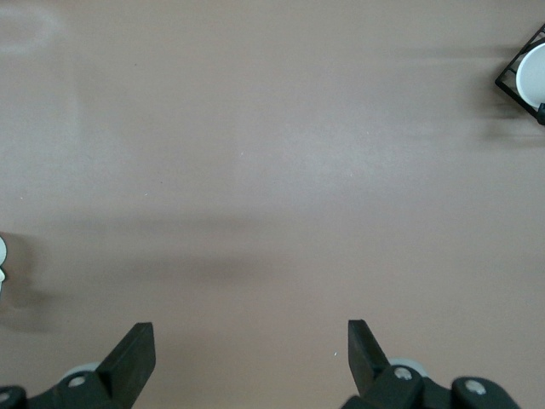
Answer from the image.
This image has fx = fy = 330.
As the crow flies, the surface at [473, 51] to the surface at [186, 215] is fifty-six centimetres.
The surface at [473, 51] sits fifty-five centimetres from the camera.
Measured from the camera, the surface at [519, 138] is fifty-five centimetres away.
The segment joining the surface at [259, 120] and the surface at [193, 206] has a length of nineteen centimetres.
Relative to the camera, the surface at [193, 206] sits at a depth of fifty-eight centimetres.
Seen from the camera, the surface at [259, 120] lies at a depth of fifty-six centimetres.
